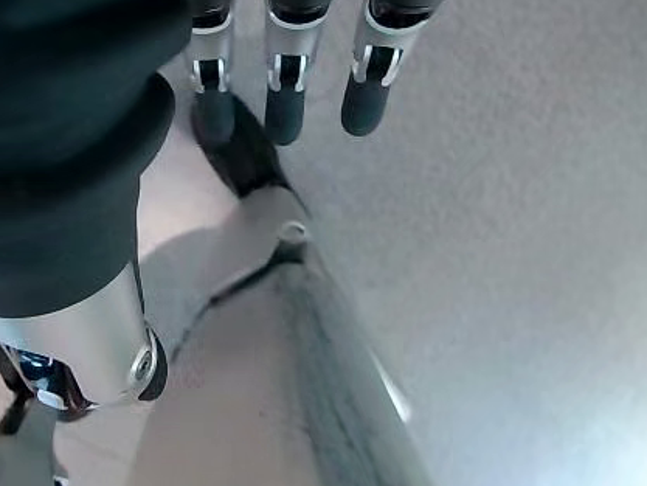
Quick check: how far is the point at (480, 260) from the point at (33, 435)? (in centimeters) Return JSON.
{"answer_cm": 53.8}
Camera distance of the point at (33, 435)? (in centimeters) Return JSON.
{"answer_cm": 45.5}
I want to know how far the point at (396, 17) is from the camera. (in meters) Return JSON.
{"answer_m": 0.143}
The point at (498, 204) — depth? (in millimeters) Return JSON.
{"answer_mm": 620}
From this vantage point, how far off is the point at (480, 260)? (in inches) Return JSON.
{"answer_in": 25.1}
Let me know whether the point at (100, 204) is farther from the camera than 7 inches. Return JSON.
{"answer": false}
